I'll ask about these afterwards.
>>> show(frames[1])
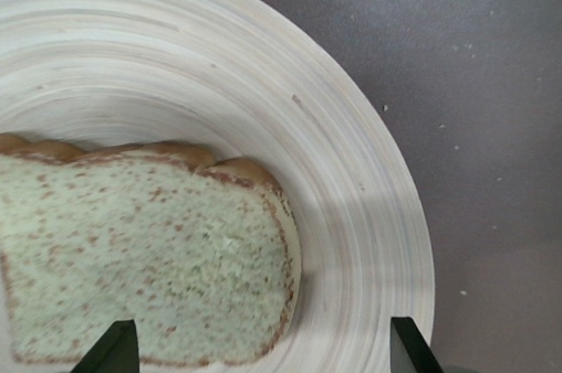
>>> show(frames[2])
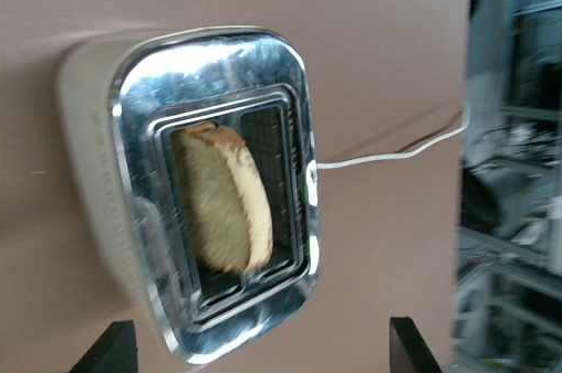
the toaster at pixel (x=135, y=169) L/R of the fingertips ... Left.
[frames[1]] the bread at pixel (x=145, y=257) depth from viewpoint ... 19.6 cm.
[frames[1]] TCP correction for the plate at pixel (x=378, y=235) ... 4.7 cm right, 3.0 cm up.
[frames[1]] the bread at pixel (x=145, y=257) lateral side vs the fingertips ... Left.
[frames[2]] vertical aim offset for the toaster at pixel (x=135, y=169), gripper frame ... 4.9 cm up.
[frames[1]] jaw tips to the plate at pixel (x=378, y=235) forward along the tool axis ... 1.9 cm.
